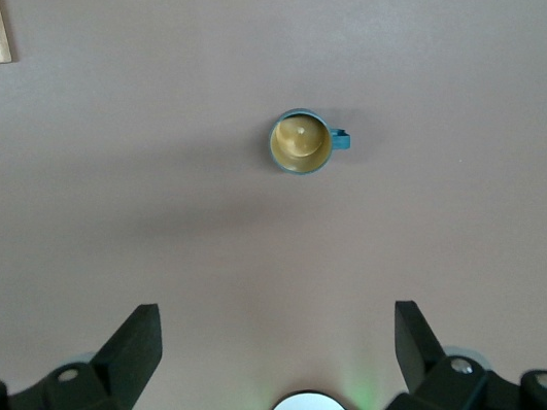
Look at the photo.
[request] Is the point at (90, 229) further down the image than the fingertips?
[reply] No.
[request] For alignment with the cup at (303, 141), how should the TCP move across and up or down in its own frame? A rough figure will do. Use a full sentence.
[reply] Move the gripper 1 centimetre to the right and 4 centimetres up.
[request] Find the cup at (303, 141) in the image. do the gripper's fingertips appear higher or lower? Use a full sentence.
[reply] The gripper's fingertips are lower in the image.
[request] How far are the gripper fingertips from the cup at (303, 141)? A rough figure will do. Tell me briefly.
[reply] It measures 45 centimetres.
